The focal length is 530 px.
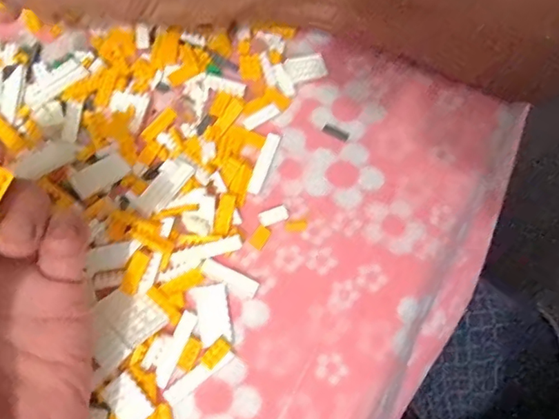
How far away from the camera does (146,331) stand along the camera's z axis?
0.267 meters

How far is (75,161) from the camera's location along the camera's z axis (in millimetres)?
296

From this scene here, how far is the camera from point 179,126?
31.3 centimetres

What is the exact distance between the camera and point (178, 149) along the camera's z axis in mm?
308

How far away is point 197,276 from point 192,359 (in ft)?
0.143

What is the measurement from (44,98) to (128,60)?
2.18 inches

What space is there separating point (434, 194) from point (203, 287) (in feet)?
0.479

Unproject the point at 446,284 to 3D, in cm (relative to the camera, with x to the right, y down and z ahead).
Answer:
(13.2, 6.0, 43.2)

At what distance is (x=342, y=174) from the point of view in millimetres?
320

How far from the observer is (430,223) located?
31.6 cm

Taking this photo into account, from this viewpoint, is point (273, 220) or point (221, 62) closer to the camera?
point (273, 220)

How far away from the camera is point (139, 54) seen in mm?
331

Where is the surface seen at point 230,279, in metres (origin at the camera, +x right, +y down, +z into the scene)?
(-0.027, 0.038, 0.286)

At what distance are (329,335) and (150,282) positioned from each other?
99 millimetres

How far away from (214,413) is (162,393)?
2.8 centimetres

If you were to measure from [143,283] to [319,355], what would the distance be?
10.0 centimetres

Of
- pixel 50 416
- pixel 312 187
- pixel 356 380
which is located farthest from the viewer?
pixel 312 187

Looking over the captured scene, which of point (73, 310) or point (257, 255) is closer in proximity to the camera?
point (73, 310)

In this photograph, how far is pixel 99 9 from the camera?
25.8 cm

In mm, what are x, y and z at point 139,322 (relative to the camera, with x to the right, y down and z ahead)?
(-71, 58, 267)

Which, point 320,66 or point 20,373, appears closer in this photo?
point 20,373

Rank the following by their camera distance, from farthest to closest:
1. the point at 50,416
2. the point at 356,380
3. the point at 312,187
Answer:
the point at 312,187 > the point at 356,380 > the point at 50,416

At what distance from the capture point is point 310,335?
0.283 meters
